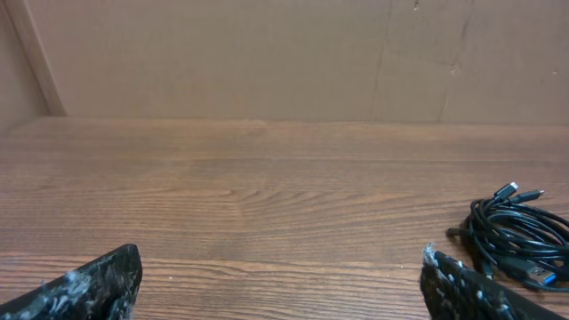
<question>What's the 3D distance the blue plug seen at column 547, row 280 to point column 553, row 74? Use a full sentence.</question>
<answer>A string stretched from the blue plug seen at column 547, row 280 to point column 553, row 74 would measure 506 mm.</answer>
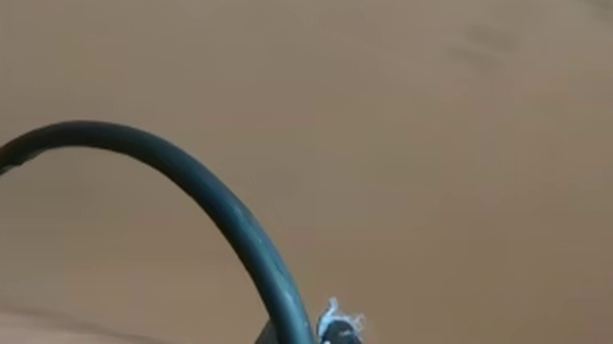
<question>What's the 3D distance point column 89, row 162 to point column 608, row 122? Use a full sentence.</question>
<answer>A string stretched from point column 89, row 162 to point column 608, row 122 would measure 516 mm.</answer>
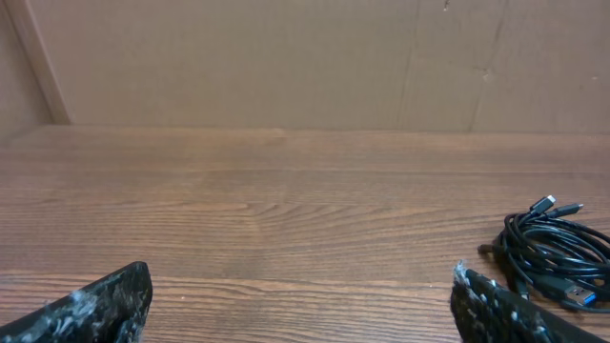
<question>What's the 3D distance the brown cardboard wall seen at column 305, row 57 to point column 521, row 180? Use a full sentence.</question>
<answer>A string stretched from the brown cardboard wall seen at column 305, row 57 to point column 521, row 180 would measure 406 mm.</answer>
